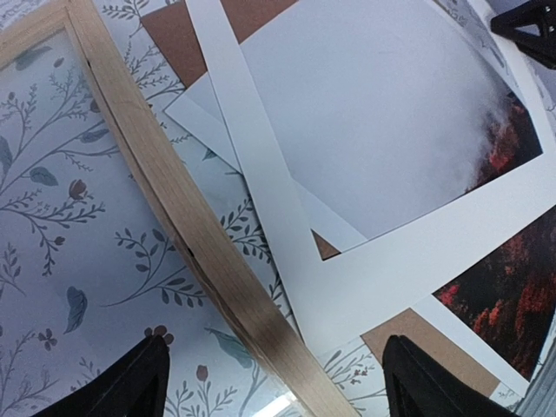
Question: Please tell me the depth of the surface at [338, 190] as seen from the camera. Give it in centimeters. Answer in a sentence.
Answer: From the viewpoint of this photo, the surface at [338, 190] is 17.1 centimeters away.

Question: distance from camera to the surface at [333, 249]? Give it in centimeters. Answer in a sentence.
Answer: The surface at [333, 249] sits 16.4 centimeters from the camera.

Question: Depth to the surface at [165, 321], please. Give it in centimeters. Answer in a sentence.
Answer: The depth of the surface at [165, 321] is 13.9 centimeters.

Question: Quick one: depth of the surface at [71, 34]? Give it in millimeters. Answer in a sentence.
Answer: The distance from the camera to the surface at [71, 34] is 137 millimeters.

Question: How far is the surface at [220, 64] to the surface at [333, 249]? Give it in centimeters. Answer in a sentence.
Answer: In the real scene, the surface at [220, 64] and the surface at [333, 249] are separated by 13.3 centimeters, point to point.

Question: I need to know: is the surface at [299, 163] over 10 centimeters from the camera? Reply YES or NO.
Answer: YES

